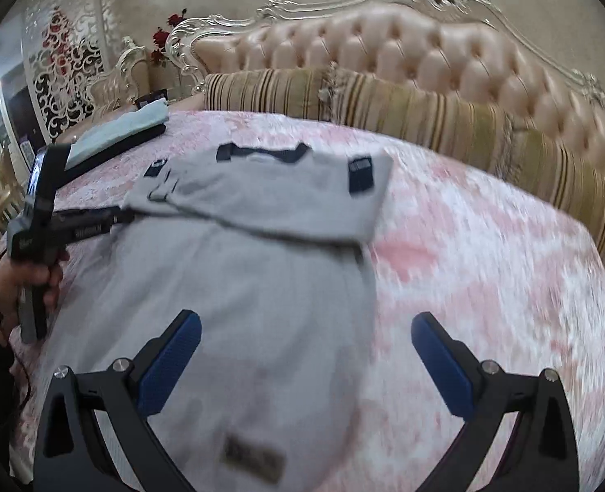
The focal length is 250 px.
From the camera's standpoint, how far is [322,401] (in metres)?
0.14

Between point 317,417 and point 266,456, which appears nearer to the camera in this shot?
point 266,456

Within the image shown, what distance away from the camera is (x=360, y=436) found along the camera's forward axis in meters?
0.13

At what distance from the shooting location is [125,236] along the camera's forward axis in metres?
0.26

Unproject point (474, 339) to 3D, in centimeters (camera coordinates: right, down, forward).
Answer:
(14.8, 8.1, 16.9)

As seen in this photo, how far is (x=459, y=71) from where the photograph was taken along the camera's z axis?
506 mm

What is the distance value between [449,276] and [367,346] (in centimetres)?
11.3

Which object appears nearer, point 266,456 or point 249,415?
point 266,456

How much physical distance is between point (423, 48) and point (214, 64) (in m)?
0.88

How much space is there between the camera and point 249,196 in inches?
10.77

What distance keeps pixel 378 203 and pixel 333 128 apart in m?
0.26

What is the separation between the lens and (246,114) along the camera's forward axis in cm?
51.0

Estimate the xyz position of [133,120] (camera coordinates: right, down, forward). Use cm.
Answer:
(-41.3, -30.3, 45.4)

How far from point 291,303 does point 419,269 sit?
12.4 centimetres

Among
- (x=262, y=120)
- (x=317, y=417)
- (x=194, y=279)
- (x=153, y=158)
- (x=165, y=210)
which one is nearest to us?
(x=317, y=417)

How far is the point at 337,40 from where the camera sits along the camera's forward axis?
25.14 inches

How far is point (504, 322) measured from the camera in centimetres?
17.3

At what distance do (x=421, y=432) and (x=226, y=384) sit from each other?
0.473ft

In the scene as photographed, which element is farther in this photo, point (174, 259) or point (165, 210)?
point (165, 210)

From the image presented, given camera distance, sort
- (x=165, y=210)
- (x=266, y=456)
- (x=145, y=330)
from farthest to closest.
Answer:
(x=165, y=210)
(x=145, y=330)
(x=266, y=456)

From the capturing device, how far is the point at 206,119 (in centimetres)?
51.8

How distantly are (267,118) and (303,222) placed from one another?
1.159 feet

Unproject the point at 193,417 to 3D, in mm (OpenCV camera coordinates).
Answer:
(-77, 121, 135)
